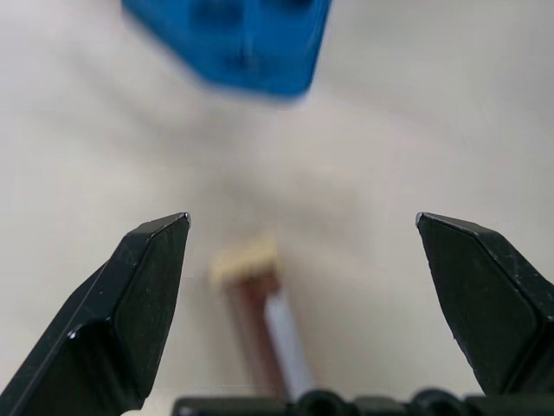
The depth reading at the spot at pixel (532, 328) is 6.1cm.
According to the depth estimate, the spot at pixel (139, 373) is 6.7cm from the camera.
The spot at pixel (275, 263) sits 16.9cm from the camera.
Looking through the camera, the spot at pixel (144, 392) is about 6.9cm away.
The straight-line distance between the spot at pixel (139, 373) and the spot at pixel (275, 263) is 10.6cm.
